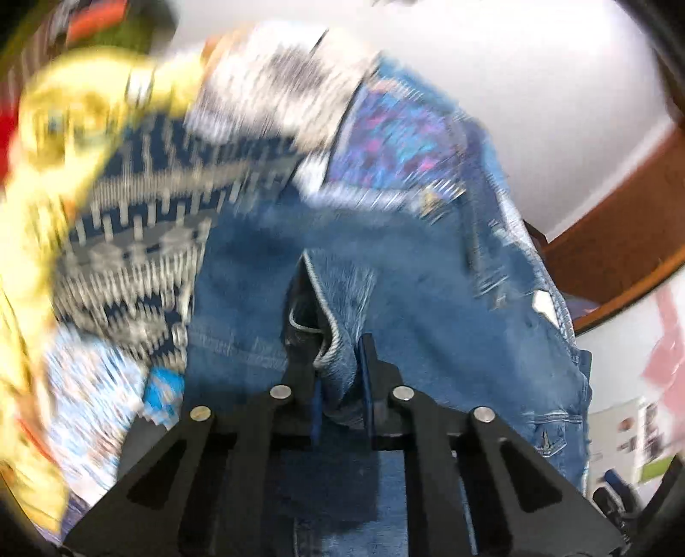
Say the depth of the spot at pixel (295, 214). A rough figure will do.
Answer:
184 millimeters
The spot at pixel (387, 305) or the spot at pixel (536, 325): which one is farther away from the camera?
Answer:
the spot at pixel (536, 325)
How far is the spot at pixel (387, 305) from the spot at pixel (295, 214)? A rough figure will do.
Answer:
92 millimeters
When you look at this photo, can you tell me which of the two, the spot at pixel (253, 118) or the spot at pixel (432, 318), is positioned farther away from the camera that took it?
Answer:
the spot at pixel (253, 118)
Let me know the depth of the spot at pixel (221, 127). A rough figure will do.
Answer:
277 millimeters
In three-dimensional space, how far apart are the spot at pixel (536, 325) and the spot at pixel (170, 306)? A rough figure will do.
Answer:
411 millimeters
